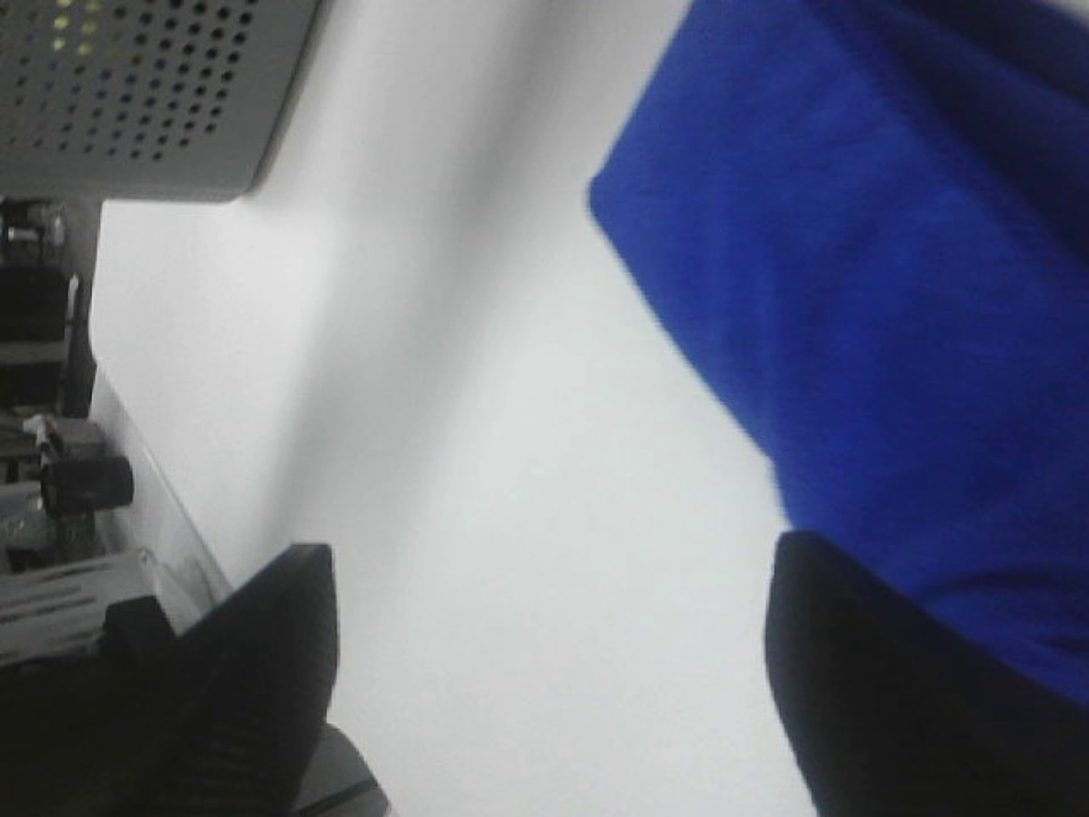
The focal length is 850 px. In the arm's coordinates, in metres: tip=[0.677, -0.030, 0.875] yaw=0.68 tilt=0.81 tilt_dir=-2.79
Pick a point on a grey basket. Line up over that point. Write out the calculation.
Grey basket: at (133, 97)
Going straight down, the gripper lands at: (902, 459)
Gap right in the picture ≈ -0.339 m
Gap up in the picture ≈ 0.122 m
Picture right, in the arm's axes = (cos(yaw), sin(yaw)) = (cos(0.68), sin(0.68)) = (0.778, 0.629)
Picture up, in the arm's axes = (-sin(yaw), cos(yaw)) = (-0.629, 0.778)
Move = gap right × picture right + gap up × picture up = -0.339 × (0.778, 0.629) + 0.122 × (-0.629, 0.778) = (-0.340, -0.118) m
Target = tip + move = (0.677, -0.030) + (-0.340, -0.118) = (0.337, -0.148) m
Distance to move = √((-0.340)² + (-0.118)²) = 0.360 m
Lined up to begin with (within 0.02 m)? 0.360 ≥ 0.02, so no
